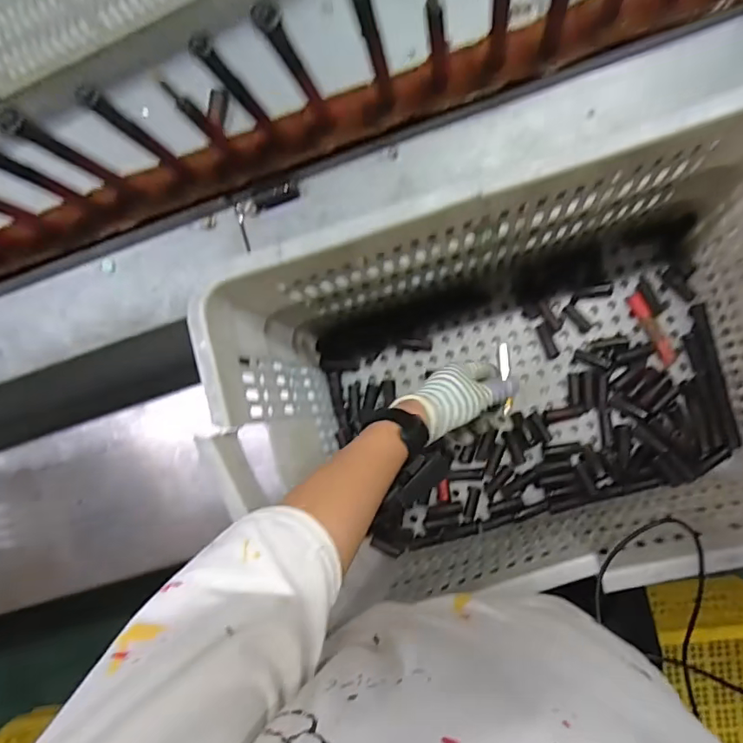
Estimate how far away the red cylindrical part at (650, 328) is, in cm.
64.6
